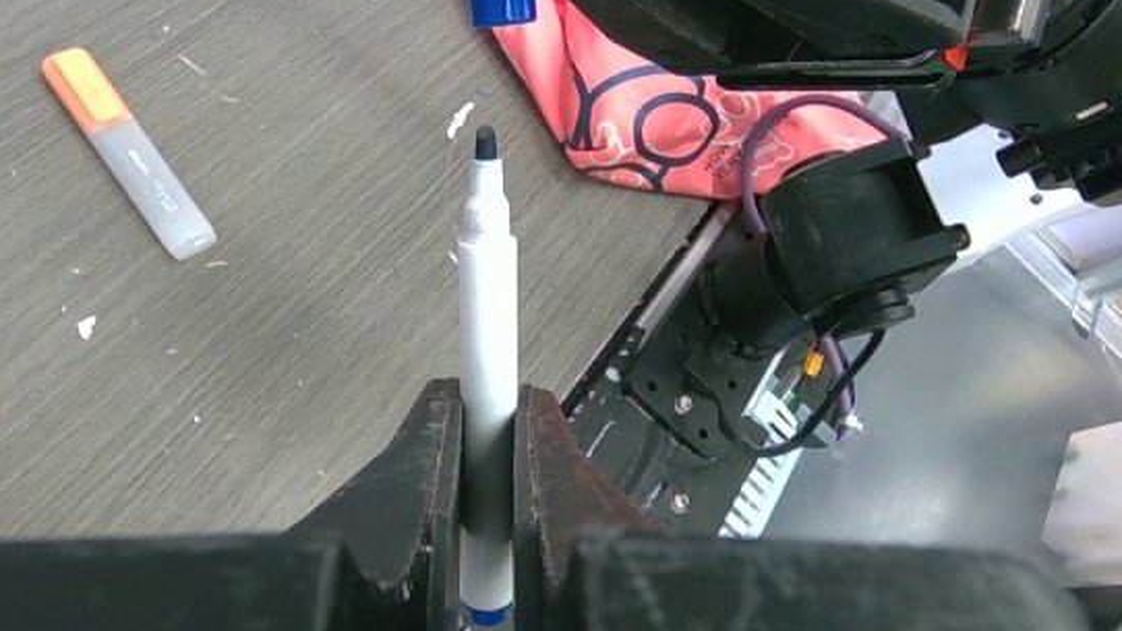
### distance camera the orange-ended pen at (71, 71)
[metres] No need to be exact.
Looks like 0.38 m.

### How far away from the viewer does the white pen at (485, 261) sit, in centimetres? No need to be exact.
About 12 cm from the camera.

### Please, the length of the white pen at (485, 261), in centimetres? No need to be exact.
close to 8 cm

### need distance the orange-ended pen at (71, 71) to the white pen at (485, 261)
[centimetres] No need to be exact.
About 34 cm apart.

